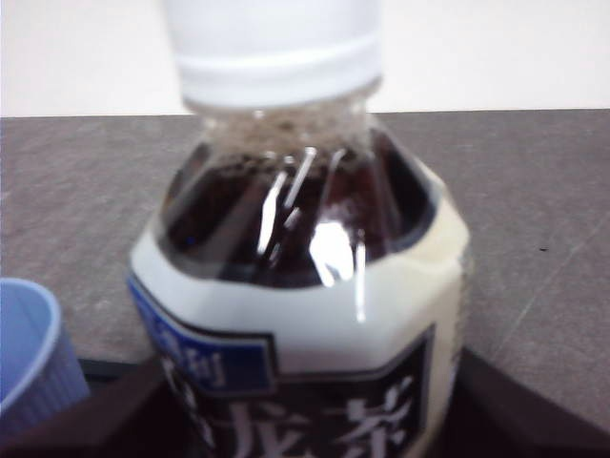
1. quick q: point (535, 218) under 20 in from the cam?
yes
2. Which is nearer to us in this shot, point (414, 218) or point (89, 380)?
point (414, 218)
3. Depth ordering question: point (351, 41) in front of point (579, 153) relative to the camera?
yes
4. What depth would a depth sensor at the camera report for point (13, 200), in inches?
17.2 in
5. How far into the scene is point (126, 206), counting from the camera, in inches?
16.2 in
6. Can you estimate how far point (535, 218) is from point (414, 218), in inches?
12.8 in
